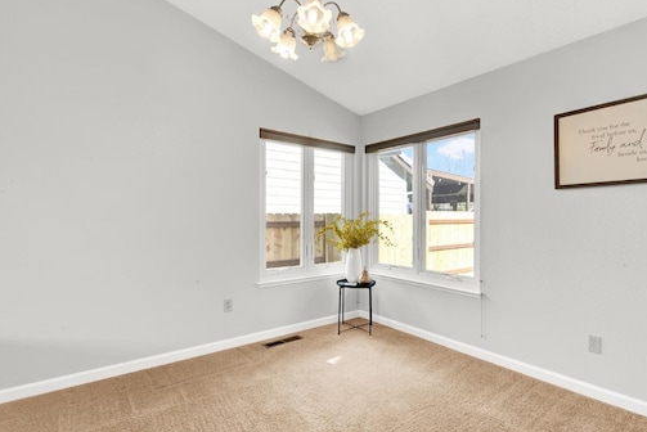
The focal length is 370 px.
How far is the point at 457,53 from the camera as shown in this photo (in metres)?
2.84

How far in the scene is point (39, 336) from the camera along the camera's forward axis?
2742mm

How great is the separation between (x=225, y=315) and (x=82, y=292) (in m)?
1.09

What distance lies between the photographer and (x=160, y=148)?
314 centimetres

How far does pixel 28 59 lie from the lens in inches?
106

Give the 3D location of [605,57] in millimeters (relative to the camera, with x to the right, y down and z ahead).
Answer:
(1846, -1040, 2253)

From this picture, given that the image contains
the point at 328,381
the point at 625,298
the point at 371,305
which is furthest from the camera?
the point at 371,305

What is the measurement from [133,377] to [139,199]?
1352 millimetres

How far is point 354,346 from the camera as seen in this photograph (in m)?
3.41

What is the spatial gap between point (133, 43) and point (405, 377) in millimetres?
3324

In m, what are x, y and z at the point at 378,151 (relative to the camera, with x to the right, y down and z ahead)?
(0.64, -0.73, 4.13)

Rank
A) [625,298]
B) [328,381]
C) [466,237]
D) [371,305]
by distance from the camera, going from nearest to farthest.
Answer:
1. [625,298]
2. [328,381]
3. [466,237]
4. [371,305]

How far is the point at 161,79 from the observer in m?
3.15

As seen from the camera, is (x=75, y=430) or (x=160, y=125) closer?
(x=75, y=430)

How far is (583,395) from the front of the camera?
233 cm

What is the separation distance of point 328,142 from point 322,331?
6.62 ft

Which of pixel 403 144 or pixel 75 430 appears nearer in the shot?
pixel 75 430

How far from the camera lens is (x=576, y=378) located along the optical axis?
2395 millimetres

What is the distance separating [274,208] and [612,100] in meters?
2.88

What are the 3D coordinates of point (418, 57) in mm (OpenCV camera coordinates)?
(805, -1327, 3025)

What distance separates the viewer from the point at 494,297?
2.92 m

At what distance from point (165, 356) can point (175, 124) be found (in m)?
1.92

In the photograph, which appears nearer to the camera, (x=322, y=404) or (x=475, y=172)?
(x=322, y=404)
